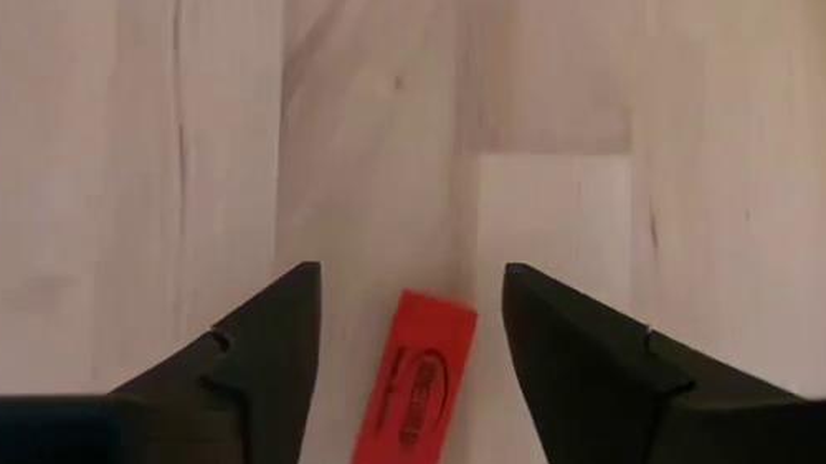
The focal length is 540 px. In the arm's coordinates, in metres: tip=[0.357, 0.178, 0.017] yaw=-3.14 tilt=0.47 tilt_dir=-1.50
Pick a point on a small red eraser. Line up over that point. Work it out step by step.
Small red eraser: at (413, 385)
Going straight down, the gripper lands at: (414, 276)
Gap right in the picture ≈ -0.001 m
Gap up in the picture ≈ -0.026 m
Picture right, in the arm's axes = (cos(yaw), sin(yaw)) = (cos(-3.14), sin(-3.14)) = (-1.000, -0.002)
Picture up, in the arm's axes = (-sin(yaw), cos(yaw)) = (0.002, -1.000)
Move = gap right * picture right + gap up * picture up = -0.001 * (-1.000, -0.002) + (-0.026) * (0.002, -1.000) = (0.001, 0.026) m
Goal = tip + move = (0.357, 0.178) + (0.001, 0.026) = (0.358, 0.204) m
Distance to move = sqrt(0.001^2 + 0.026^2) = 0.026 m
Lined up before moving (within 0.02 m)? 0.026 >= 0.02, so no
